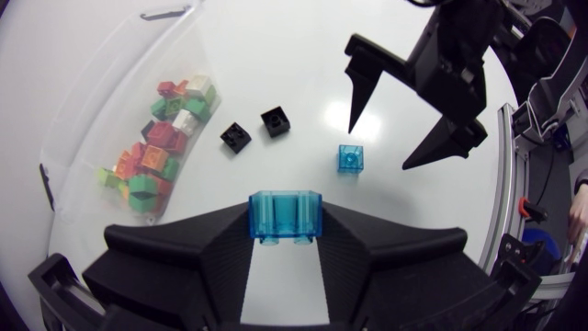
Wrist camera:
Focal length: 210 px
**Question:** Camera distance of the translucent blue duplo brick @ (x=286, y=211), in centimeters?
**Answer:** About 9.1 cm from the camera.

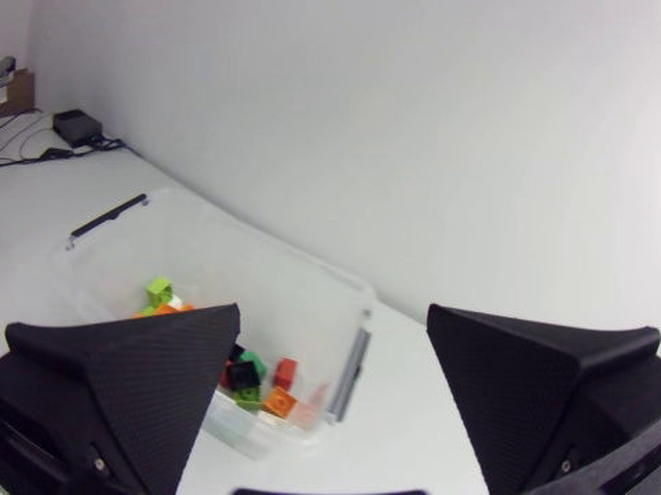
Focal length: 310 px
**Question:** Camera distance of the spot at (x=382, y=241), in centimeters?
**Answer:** About 53.8 cm from the camera.

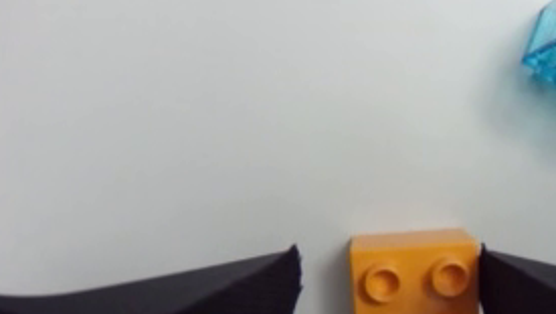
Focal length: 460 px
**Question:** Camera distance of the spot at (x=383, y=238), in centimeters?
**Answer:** About 11.7 cm from the camera.

